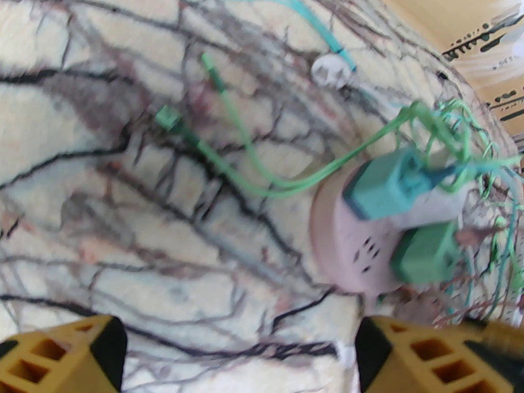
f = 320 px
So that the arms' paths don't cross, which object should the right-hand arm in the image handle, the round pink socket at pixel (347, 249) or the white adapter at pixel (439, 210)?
The white adapter.
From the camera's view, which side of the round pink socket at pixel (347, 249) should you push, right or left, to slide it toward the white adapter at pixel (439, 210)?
Left.
